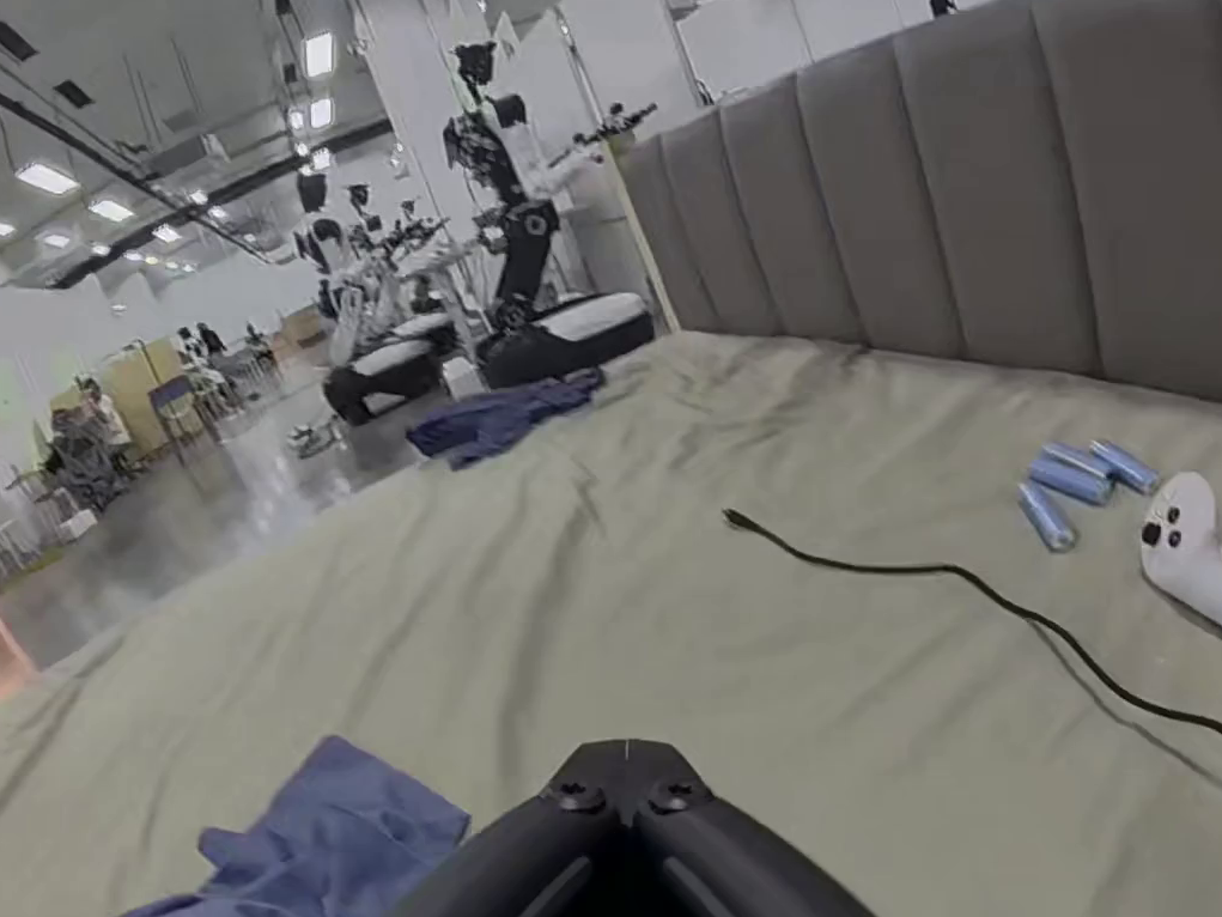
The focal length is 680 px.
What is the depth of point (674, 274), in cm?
111.3
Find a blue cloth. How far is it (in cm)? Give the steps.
Pixel: (476, 427)
Endpoints: (419, 448), (600, 385)
Size in pixels = √((600 − 419)² + (448 − 385)²) = 192 px
True size ≈ 30.5 cm
Depth = focal length × true size / size in pixels = 680 × 30.5 / 192 = 108.0 cm
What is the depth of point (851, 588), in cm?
41.8
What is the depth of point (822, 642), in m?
0.385
